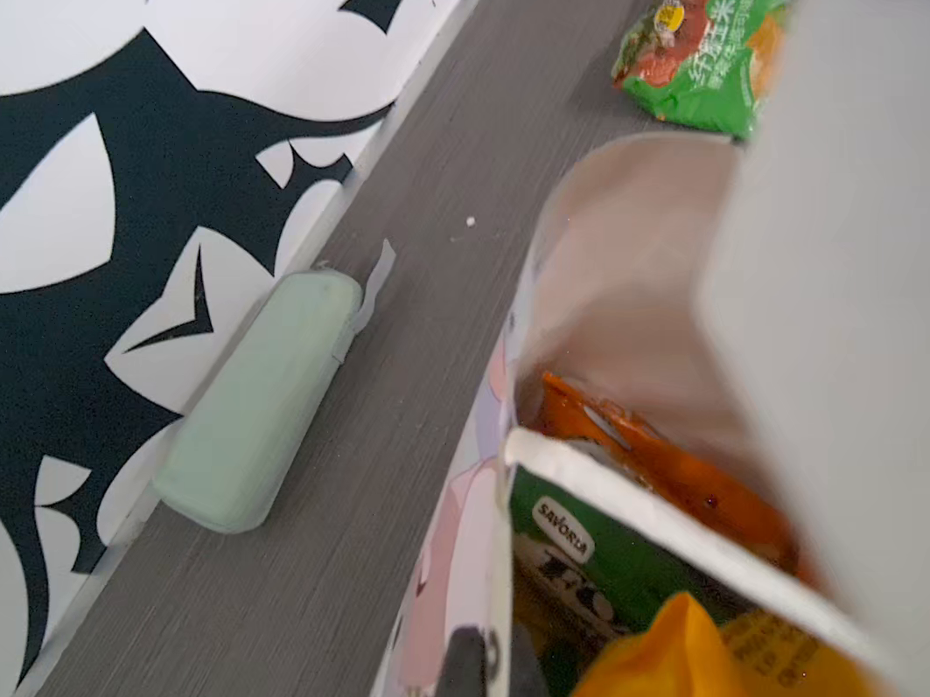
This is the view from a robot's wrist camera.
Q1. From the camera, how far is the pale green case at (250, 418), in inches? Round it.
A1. 15 inches

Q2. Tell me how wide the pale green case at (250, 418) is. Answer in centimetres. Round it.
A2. 7 centimetres

